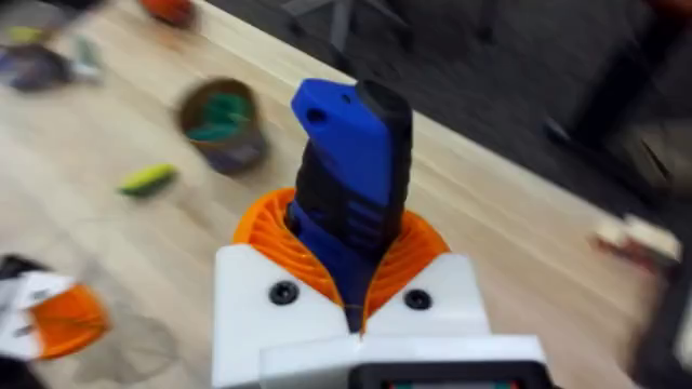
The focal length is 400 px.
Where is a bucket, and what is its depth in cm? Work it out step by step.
Position in the image: (231, 152)
Edge pixels: (202, 84), (244, 168)
Apparent size = √((244 − 202)² + (168 − 84)²) = 94 px
Physical size ≈ 15.6 cm
Distance from the camera = focal length × physical size ÷ apparent size = 400 × 15.6 ÷ 94 = 66.4 cm
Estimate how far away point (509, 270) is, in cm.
58.8
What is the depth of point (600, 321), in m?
0.55
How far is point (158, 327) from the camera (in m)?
0.56
